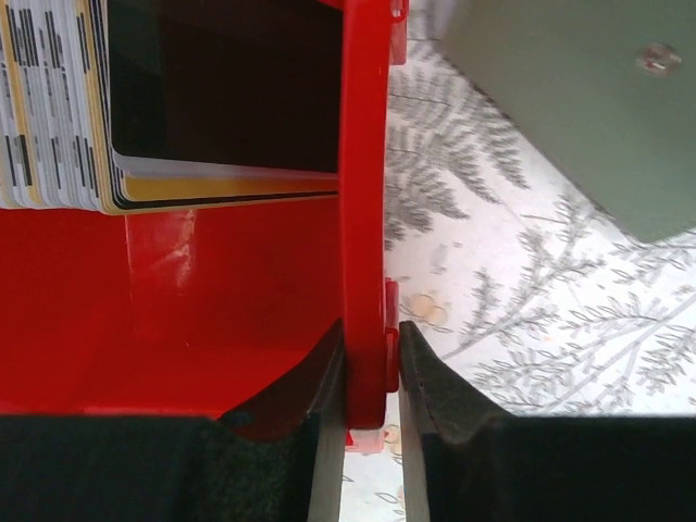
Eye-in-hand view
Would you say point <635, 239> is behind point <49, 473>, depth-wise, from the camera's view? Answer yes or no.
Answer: Yes.
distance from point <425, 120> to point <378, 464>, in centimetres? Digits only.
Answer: 15.0
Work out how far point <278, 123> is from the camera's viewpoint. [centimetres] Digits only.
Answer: 14.6
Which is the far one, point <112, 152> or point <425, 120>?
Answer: point <425, 120>
